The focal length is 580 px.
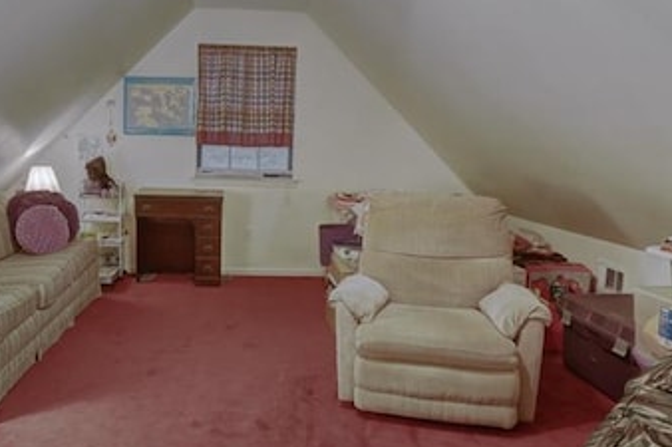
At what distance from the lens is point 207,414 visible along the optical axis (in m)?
2.75

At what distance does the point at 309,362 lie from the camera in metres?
3.47

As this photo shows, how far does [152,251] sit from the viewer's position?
518 cm

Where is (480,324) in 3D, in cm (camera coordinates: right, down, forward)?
(67, 48, 297)

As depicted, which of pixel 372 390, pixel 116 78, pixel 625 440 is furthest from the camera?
pixel 116 78

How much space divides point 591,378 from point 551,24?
193cm

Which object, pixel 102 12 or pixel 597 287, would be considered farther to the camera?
pixel 597 287

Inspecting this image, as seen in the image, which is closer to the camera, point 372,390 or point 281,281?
point 372,390

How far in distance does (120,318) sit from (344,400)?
1.89m

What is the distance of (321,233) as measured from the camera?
5252mm

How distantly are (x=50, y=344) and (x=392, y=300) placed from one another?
2.06 metres

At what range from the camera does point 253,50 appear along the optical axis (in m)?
5.17

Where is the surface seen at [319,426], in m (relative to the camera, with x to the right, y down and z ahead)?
(-0.09, 0.93, 2.74)

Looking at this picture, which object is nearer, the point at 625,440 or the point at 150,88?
the point at 625,440

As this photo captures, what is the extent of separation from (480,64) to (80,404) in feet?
8.90

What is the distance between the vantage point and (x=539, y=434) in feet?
9.37

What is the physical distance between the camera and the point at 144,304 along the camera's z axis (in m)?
4.35

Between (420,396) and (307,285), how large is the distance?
100 inches

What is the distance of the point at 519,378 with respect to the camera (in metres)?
2.83

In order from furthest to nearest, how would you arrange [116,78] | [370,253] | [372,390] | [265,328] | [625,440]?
[116,78] > [265,328] > [370,253] > [372,390] > [625,440]

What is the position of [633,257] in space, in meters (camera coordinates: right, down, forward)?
(1.78, 0.20, 3.94)

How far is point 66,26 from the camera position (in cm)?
315

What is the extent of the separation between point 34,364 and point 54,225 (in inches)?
47.4
